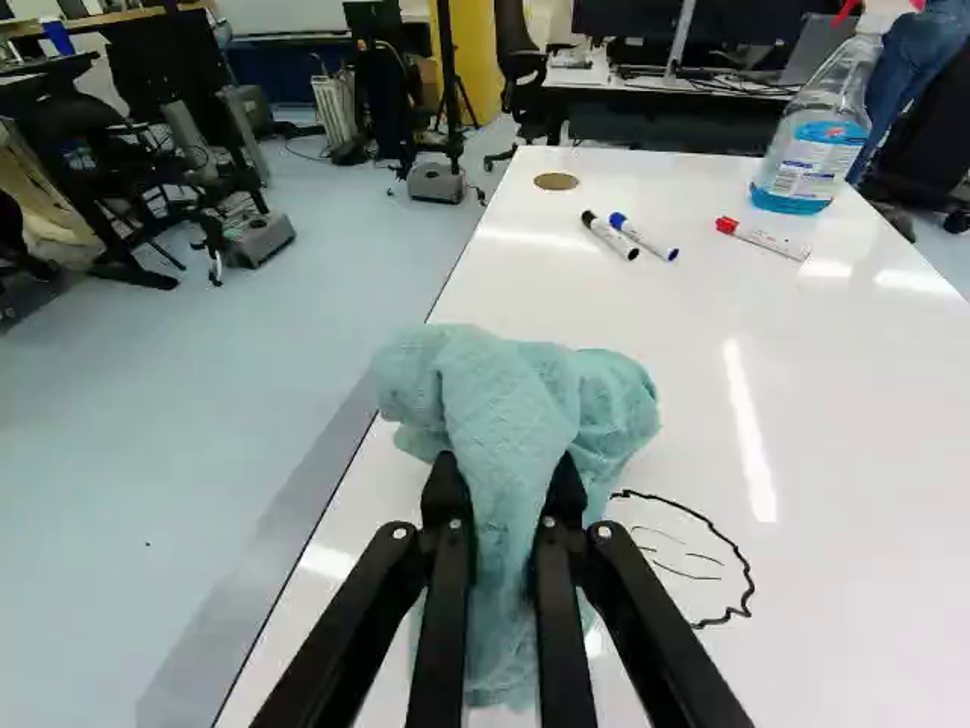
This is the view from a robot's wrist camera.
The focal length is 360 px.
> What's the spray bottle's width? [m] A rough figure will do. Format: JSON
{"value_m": 0.11}
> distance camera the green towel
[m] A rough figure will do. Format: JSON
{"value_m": 0.15}
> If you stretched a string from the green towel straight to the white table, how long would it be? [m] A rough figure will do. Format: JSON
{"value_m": 0.30}
